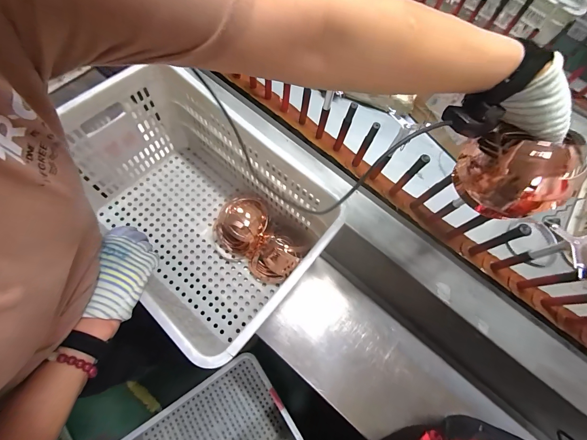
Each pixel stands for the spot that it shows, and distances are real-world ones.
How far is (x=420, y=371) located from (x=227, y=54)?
2.401 feet

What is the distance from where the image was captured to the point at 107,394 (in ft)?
3.512

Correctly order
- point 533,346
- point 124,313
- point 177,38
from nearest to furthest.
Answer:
point 177,38, point 124,313, point 533,346

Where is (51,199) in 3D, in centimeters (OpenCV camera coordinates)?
(-19.7, -1.7, 23.2)

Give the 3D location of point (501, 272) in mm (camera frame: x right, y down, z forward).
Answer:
(413, 105, 567)

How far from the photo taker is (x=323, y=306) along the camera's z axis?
2.324 ft

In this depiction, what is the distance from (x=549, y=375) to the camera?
0.521m

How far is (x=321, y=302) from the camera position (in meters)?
0.711

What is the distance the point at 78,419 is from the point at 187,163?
1.012 m

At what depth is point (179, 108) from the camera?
0.703m

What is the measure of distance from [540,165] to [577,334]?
44.8 centimetres

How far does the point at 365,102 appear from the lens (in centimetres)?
72.6

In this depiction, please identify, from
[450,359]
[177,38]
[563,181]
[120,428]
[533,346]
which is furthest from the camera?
[120,428]

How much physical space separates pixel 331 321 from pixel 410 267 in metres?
0.243

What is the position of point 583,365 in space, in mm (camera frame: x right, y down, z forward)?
(536, 269, 526)

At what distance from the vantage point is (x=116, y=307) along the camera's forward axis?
386 millimetres

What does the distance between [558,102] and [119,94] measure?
701mm

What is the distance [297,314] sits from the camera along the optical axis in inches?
27.30

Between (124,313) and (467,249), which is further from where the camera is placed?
(467,249)

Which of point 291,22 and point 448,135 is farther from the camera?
point 448,135

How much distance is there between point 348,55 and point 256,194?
52.5cm

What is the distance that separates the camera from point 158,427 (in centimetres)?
99.9
